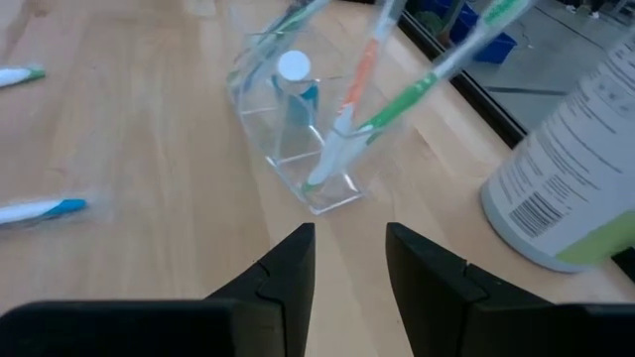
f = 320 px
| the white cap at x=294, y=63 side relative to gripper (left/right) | left |
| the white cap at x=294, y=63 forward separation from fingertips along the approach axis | 14.5 centimetres |
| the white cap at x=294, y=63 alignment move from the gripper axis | left by 2.8 centimetres, up by 5.4 centimetres |
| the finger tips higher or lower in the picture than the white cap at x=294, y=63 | lower |
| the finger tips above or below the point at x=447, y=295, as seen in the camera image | above |
